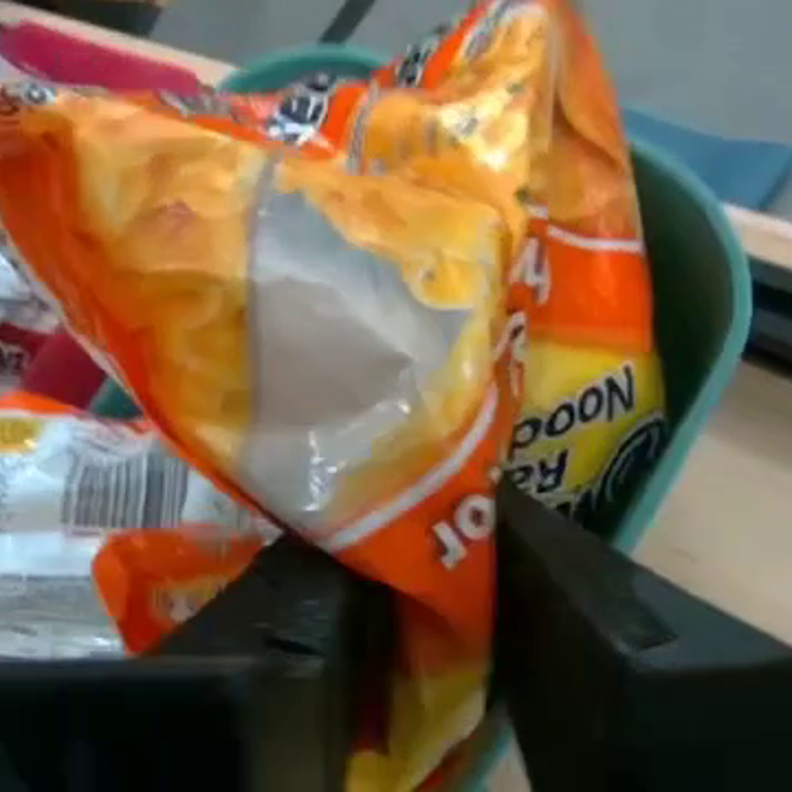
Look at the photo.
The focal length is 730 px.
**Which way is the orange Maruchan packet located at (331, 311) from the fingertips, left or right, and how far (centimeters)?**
Best guess: 1.4 centimeters to the left.

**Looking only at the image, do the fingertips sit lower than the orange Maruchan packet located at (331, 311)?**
Yes.

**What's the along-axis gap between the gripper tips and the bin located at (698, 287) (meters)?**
Approx. 0.037 meters.

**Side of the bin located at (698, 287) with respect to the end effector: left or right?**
right

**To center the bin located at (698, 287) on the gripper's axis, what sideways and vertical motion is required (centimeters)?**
You'd move 5.1 centimeters to the right and 2.8 centimeters up.

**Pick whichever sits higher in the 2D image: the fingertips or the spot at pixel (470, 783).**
In the 2D image, the fingertips appear higher than the spot at pixel (470, 783).

